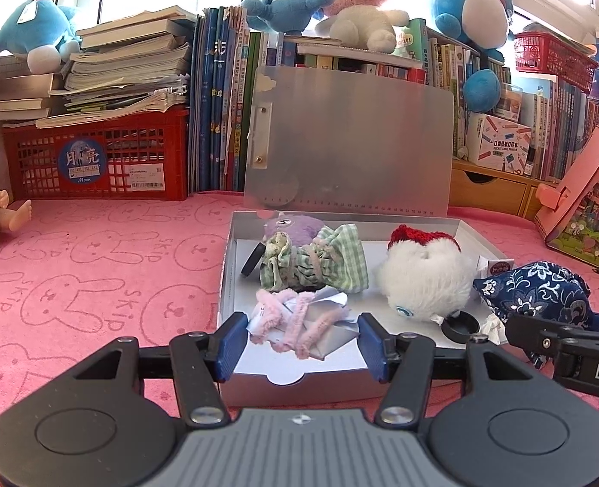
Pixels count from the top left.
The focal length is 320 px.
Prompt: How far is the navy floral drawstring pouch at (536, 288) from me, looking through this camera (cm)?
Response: 15.2 cm

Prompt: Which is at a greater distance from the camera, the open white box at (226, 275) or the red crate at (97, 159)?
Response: the red crate

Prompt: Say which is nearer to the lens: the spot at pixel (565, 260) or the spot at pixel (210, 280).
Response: the spot at pixel (210, 280)

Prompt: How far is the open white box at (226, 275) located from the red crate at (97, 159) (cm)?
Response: 35.6 cm

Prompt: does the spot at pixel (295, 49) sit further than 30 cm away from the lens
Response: yes

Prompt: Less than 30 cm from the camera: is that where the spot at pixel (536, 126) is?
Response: no

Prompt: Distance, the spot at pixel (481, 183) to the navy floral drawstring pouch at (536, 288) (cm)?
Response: 42.5 cm

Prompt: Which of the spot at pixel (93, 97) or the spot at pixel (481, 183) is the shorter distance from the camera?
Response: the spot at pixel (93, 97)

